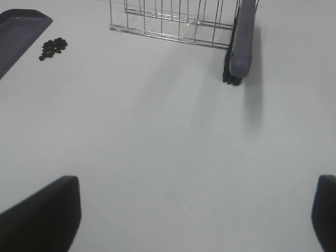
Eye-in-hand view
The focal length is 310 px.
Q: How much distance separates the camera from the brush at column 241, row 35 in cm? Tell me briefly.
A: Close to 44.0 cm.
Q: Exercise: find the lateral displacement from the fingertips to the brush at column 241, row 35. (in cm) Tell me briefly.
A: Should be 7.1 cm right.
